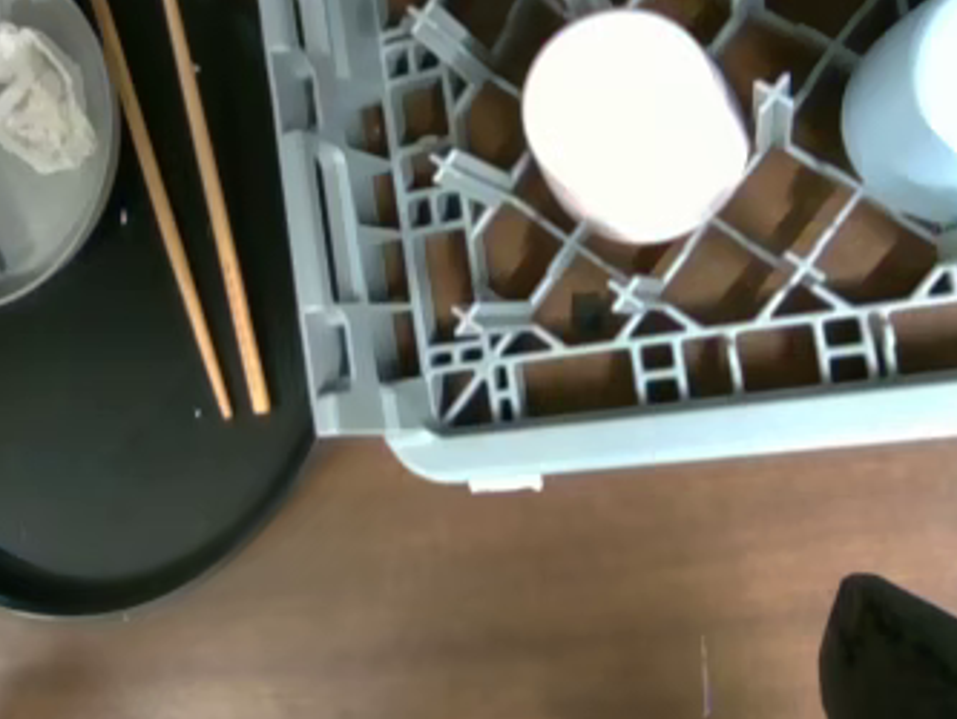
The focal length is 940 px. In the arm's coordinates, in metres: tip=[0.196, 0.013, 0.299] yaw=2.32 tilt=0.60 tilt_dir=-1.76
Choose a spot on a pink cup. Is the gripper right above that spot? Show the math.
Pink cup: pixel (633, 122)
Where the gripper would land: (656, 398)
Offset right in the picture ≈ 0.003 m
Offset up in the picture ≈ 0.090 m
Picture right, in the arm's axes = (cos(yaw), sin(yaw)) = (cos(2.32), sin(2.32)) = (-0.681, 0.732)
Picture up, in the arm's axes = (-sin(yaw), cos(yaw)) = (-0.732, -0.681)
Move = offset right * picture right + offset up * picture up = 0.003 * (-0.681, 0.732) + 0.090 * (-0.732, -0.681) = (-0.068, -0.059) m
Target = tip + move = (0.196, 0.013) + (-0.068, -0.059) = (0.128, -0.046) m
Length of the move = sqrt((-0.068)^2 + (-0.059)^2) = 0.090 m
Lined up (within 0.02 m)? 0.090 >= 0.02, so no
